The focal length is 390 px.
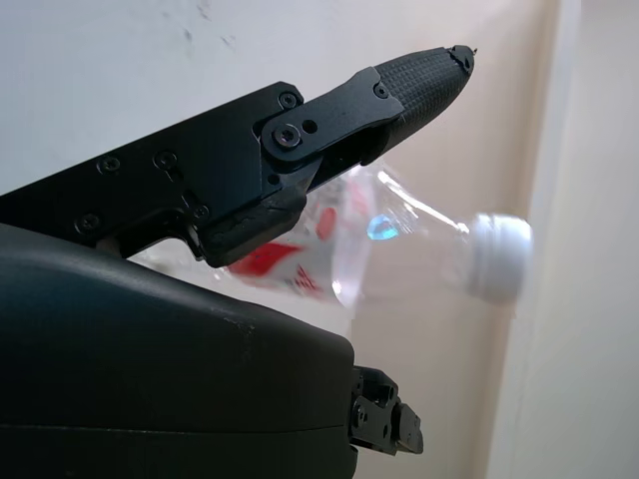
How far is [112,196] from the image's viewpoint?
68 millimetres

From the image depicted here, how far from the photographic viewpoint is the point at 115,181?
0.069 meters

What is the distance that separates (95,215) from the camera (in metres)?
0.067

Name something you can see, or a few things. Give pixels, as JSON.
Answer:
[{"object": "bottle", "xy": [399, 239]}]

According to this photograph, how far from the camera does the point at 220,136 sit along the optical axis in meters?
0.077
